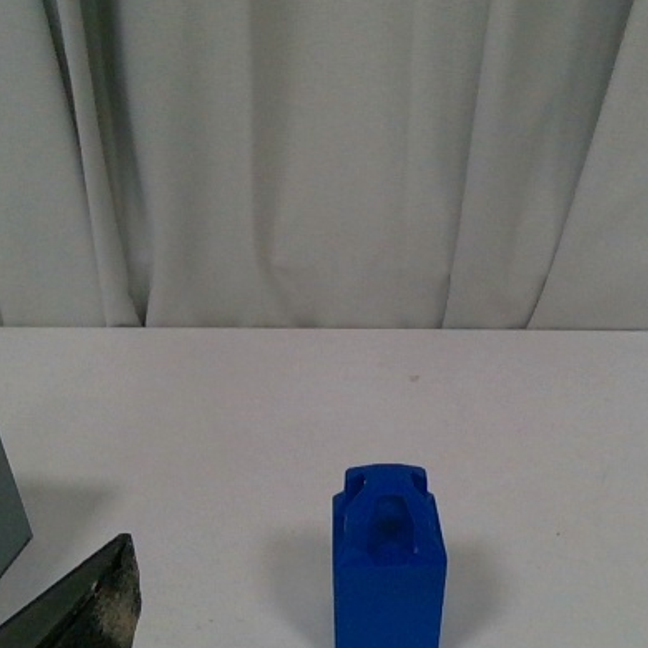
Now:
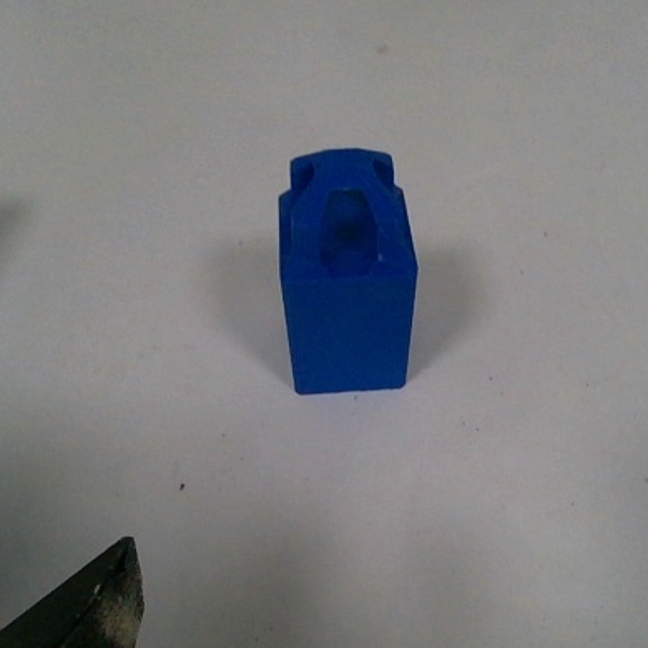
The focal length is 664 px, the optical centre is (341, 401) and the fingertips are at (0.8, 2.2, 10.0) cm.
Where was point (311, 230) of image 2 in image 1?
[361, 525]
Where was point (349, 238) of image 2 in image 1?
[391, 533]
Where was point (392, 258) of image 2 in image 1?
[426, 551]
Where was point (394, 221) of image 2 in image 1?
[428, 521]
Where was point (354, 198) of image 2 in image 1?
[396, 502]
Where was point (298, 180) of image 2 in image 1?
[351, 485]
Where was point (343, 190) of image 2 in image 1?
[387, 495]
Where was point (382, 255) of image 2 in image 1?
[418, 548]
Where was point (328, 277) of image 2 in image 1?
[372, 565]
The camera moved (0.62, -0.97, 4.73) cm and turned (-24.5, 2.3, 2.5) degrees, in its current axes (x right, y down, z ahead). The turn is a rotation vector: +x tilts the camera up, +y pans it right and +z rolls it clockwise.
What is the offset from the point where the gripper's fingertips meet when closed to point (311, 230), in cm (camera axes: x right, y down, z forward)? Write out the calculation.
Match in image 1: (361, 525)
Lens distortion: small
Corrected for the turn = (361, 525) rotated by (24.5, -2.3, -2.5) degrees = (333, 236)
Parallax in x = 333 − 311 = 22 px
Pixels from centre = 333 − 341 = -8 px
Depth = (focal length × move right − pixels from centre × move ahead) / parallax = (664 × 0.62 − (-8) × 4.73) / 22 = (411.68 − (-37.84)) / 22 = 449.52 / 22 = 20.4 cm
Right of the camera = (x − centre x) × depth / focal length = (311 − 341) × 20.4 / 664 = -0.9 cm
Down from the camera = (y − centre y) × depth / focal length = (230 − 401) × 20.4 / 664 = -5.3 cm
From the fingertips = (right, down, depth) − fingertips = (-0.9, -5.3, 20.4) − (0.8, 2.2, 10.0) = (-1.7, -7.5, 10.4) cm
Would closing now pinch that exact spot? no
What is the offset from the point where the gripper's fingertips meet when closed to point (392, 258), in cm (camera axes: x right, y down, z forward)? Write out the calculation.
Match in image 1: (426, 551)
Lens distortion: small
Corrected for the turn = (426, 551) rotated by (24.5, -2.3, -2.5) degrees = (399, 259)
Parallax in x = 399 − 392 = 7 px, too small to triangulate
Depth by eye ≈ 21.7 cm
Right of the camera = (x − centre x) × depth / focal length = (392 − 341) × 21.7 / 664 = 1.7 cm
Down from the camera = (y − centre y) × depth / focal length = (258 − 401) × 21.7 / 664 = -4.7 cm
From the fingertips = (right, down, depth) − fingertips = (1.7, -4.7, 21.7) − (0.8, 2.2, 10.0) = (0.9, -6.9, 11.7) cm
Would closing now pinch that exact spot? no
